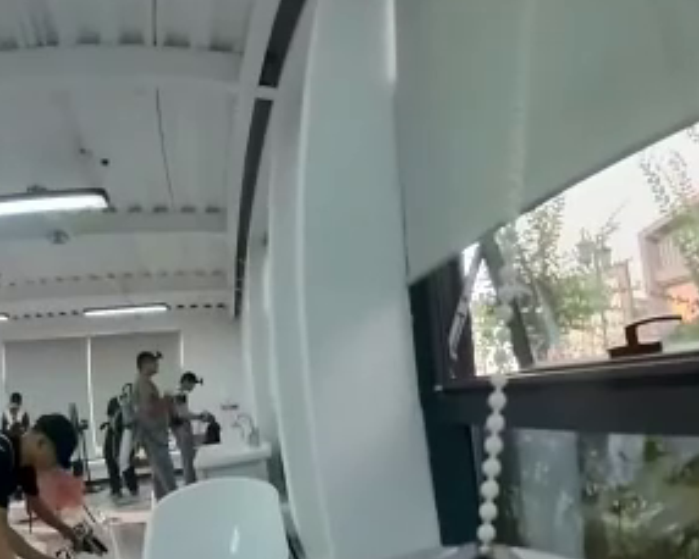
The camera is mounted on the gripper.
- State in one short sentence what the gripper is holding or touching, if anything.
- No gripper is visible, and nothing is seen being held or touched by one.
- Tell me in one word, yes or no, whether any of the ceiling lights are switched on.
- Yes
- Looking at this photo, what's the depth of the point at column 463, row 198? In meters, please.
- That's 0.66 metres.
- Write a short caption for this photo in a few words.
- Bright workroom with people beside a window
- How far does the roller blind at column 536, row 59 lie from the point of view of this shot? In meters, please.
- That's 0.49 metres.
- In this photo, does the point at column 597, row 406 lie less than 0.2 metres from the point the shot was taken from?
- no
